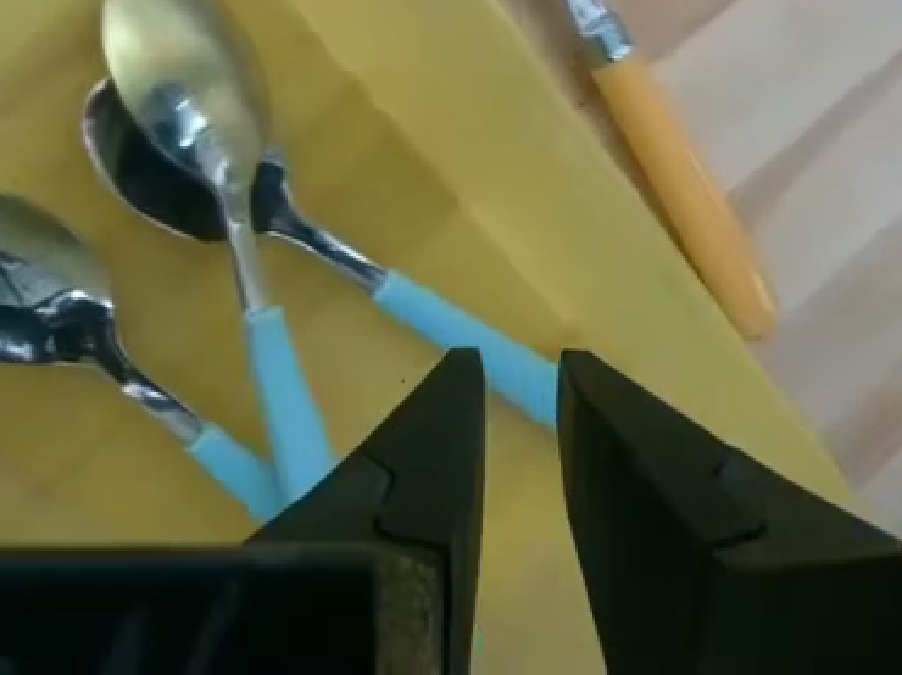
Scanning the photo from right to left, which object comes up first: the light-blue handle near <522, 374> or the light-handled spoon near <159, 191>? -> The light-blue handle.
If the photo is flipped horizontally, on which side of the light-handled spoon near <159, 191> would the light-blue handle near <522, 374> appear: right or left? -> Left.
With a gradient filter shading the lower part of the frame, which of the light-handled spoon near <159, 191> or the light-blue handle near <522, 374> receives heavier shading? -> The light-blue handle.
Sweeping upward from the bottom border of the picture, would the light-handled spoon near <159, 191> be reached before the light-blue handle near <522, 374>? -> No.
